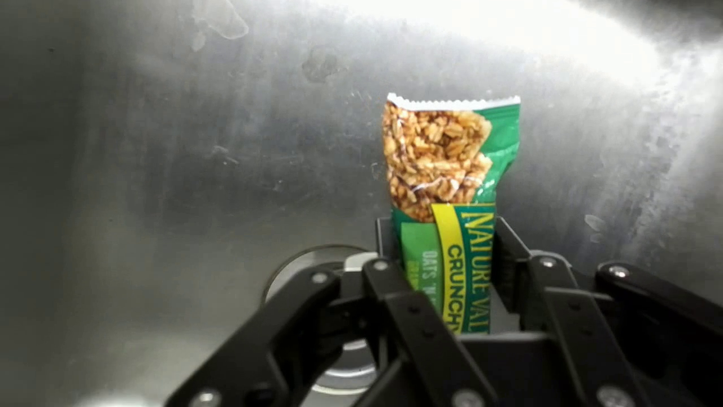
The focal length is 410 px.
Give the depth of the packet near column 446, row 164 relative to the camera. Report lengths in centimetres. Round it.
15

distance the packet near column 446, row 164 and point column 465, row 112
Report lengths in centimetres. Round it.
2

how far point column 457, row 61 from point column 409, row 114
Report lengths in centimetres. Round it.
11

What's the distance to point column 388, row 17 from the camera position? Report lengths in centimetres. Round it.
24

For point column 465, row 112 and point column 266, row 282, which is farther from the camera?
point column 266, row 282

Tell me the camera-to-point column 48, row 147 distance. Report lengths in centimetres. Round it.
26

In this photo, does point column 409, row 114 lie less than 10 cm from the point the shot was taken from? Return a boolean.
False

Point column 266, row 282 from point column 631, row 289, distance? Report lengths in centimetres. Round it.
22

